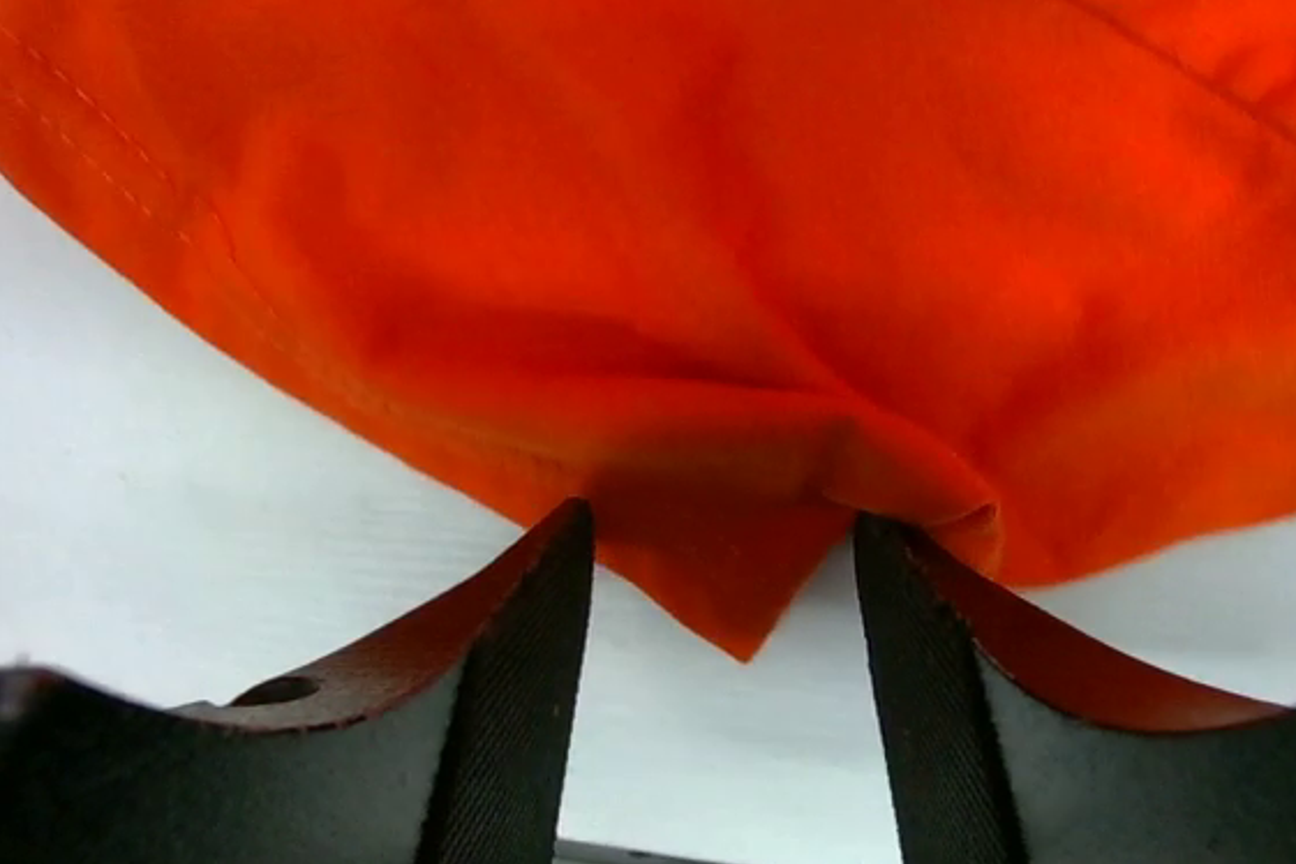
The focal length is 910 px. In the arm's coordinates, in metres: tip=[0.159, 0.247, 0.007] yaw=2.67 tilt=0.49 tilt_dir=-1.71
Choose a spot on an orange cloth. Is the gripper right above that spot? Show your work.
Orange cloth: pixel (740, 183)
Going straight down, the gripper lands at: (726, 502)
Gap right in the picture ≈ 0.003 m
Gap up in the picture ≈ 0.052 m
Picture right, in the arm's axes = (cos(yaw), sin(yaw)) = (cos(2.67), sin(2.67)) = (-0.891, 0.454)
Picture up, in the arm's axes = (-sin(yaw), cos(yaw)) = (-0.454, -0.891)
Move = gap right × picture right + gap up × picture up = 0.003 × (-0.891, 0.454) + 0.052 × (-0.454, -0.891) = (-0.026, -0.045) m
New position = tip + move = (0.159, 0.247) + (-0.026, -0.045) = (0.133, 0.202) m
Distance to move = √((-0.026)² + (-0.045)²) = 0.052 m
Lined up (within 0.02 m)? 0.052 ≥ 0.02, so no
